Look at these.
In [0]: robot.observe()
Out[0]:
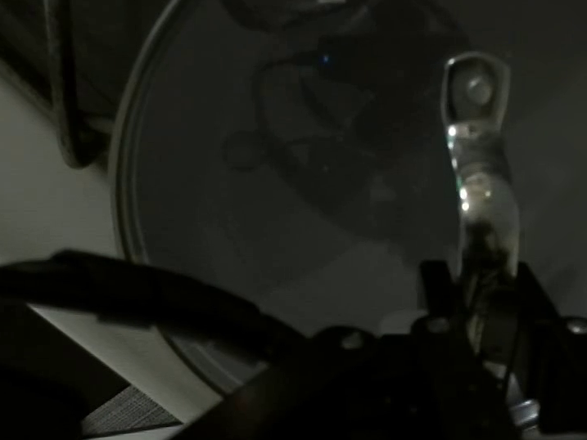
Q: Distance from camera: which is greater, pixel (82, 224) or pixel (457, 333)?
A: pixel (82, 224)
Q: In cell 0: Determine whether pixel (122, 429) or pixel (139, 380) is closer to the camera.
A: pixel (139, 380)
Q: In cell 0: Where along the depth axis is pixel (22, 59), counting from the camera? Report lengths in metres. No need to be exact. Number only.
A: 0.26
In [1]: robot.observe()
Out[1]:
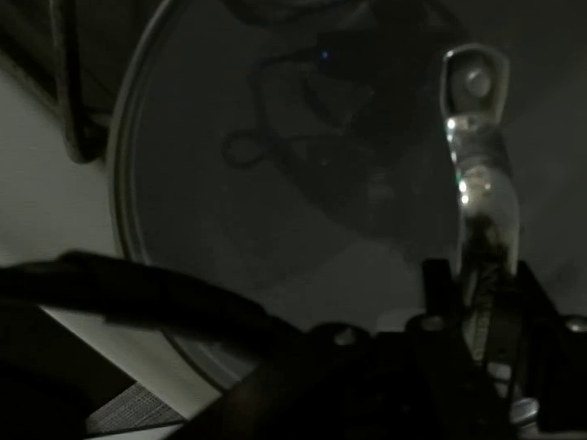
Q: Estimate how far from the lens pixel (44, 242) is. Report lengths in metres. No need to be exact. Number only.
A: 0.29
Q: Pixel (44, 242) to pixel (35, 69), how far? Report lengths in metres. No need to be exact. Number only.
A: 0.08
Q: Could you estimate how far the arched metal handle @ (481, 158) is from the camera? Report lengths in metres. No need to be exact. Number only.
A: 0.15
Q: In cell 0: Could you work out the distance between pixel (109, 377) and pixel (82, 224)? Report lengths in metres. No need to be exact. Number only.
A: 0.31
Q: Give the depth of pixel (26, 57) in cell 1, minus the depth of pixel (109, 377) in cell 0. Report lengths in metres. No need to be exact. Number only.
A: -0.29
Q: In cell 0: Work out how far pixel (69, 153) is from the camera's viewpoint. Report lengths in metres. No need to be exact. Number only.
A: 0.24
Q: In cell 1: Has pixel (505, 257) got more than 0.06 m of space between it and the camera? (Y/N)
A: Y
